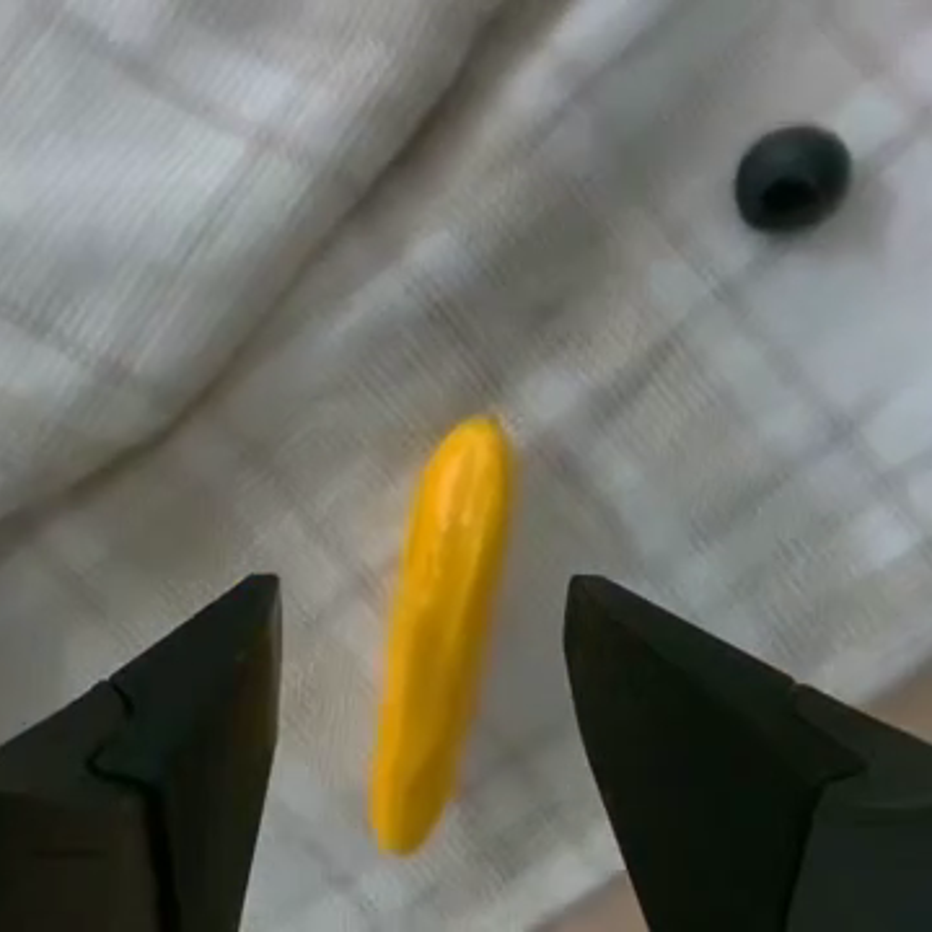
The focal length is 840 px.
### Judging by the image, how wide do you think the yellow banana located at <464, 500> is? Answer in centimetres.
1.5 centimetres

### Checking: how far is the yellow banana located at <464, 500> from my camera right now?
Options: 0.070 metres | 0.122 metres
0.122 metres

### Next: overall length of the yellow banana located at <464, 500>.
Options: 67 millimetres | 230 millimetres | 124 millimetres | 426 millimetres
67 millimetres

